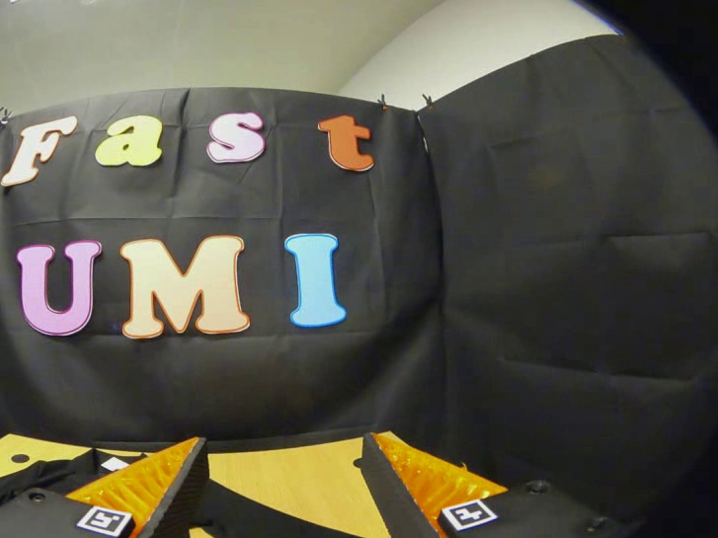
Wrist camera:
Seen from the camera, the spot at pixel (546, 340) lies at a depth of 70.9 cm.
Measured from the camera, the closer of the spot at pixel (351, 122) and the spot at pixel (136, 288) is the spot at pixel (136, 288).
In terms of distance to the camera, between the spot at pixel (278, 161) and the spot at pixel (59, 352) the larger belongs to the spot at pixel (278, 161).
